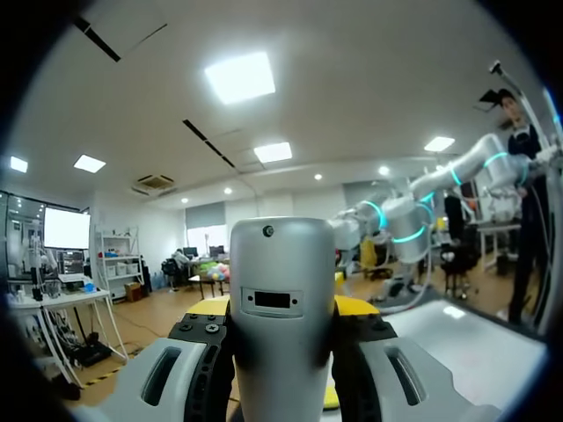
Q: Estimate how far the point at (x=237, y=144) lies from the point at (x=260, y=233) in the physical scene. Round it.
A: Around 3.0 meters, point to point.
Q: The point at (x=360, y=87) nearer to the lens than the point at (x=140, y=233)? Yes or no?
A: Yes.
Q: How far apart are the point at (x=360, y=87) and the point at (x=140, y=233) in real space, point to point? Round it.
A: Straight line: 5.4 meters.
Q: Work out how far the point at (x=239, y=137) is from the camera's viewpoint. Round it.
A: 2.6 meters.
Q: At what distance from the camera does the point at (x=298, y=191) appear? Round it.
A: Roughly 4.9 meters.
Q: For the log: distance between the point at (x=393, y=90) and the point at (x=239, y=137)? Round it.
A: About 2.3 meters apart.
Q: What's the distance to the point at (x=237, y=144) from the camera position? Round it.
A: That's 2.8 meters.
